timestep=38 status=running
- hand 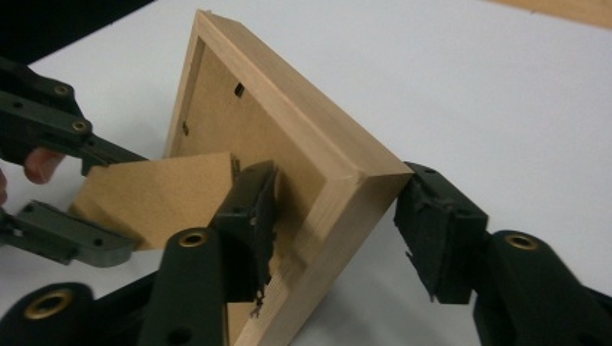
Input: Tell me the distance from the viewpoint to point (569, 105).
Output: Approx. 203 millimetres.
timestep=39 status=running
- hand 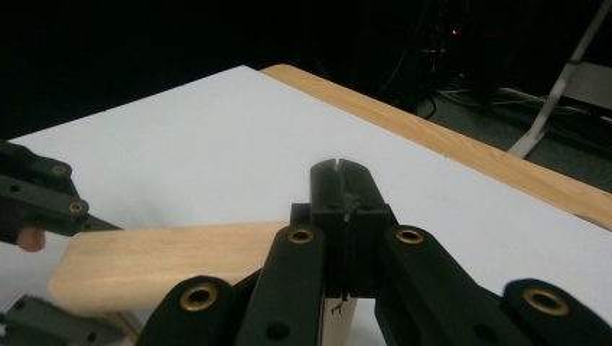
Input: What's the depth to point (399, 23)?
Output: Approx. 1256 millimetres.
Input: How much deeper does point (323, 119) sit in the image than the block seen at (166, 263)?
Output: Approx. 316 millimetres.
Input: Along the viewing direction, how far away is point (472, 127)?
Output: Approx. 1531 millimetres.
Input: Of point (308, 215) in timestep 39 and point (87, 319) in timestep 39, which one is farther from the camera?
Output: Point (87, 319) in timestep 39.
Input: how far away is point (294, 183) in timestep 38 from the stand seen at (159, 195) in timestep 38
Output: Approx. 69 millimetres.
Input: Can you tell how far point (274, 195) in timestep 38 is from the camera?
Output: Approx. 99 millimetres.
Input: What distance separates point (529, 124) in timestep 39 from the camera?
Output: Approx. 1547 millimetres.
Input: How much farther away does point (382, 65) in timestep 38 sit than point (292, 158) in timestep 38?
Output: Approx. 165 millimetres.
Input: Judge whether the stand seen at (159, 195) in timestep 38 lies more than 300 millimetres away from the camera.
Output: No.
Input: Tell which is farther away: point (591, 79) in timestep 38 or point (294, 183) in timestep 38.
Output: Point (591, 79) in timestep 38.
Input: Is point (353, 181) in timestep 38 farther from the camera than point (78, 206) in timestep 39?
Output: No.
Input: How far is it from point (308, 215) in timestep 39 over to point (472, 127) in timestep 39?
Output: Approx. 1677 millimetres.
